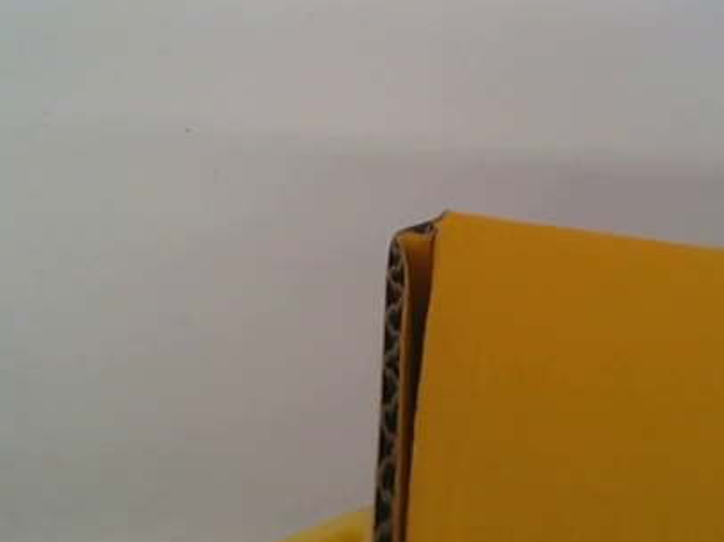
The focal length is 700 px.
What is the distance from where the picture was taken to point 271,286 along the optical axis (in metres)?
0.26

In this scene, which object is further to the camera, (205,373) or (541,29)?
(541,29)

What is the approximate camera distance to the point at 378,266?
0.27m

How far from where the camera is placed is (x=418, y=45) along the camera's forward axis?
1.056 ft

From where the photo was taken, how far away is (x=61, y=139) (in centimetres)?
28.5

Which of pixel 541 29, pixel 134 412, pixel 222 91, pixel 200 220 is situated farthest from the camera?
pixel 541 29

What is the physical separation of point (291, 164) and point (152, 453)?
123mm

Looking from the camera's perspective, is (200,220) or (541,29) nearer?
(200,220)

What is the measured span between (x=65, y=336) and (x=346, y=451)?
0.344ft

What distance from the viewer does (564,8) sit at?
1.119 feet

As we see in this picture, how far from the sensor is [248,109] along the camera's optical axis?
298mm

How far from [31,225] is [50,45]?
3.56 inches

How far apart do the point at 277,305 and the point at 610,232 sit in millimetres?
136

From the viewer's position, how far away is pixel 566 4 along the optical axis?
342 mm

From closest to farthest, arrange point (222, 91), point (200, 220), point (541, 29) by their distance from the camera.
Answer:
point (200, 220)
point (222, 91)
point (541, 29)

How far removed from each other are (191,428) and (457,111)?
0.17 metres

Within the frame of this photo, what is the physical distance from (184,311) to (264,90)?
107mm

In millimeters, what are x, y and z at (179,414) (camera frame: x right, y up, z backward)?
(-60, -48, -235)

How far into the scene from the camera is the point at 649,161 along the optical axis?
29.8 cm

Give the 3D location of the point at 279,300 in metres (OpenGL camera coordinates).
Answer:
(-0.030, -0.011, -0.257)

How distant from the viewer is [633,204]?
0.29 m

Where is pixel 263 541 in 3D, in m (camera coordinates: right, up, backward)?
(-0.031, -0.084, -0.218)

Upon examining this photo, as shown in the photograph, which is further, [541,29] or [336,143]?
[541,29]
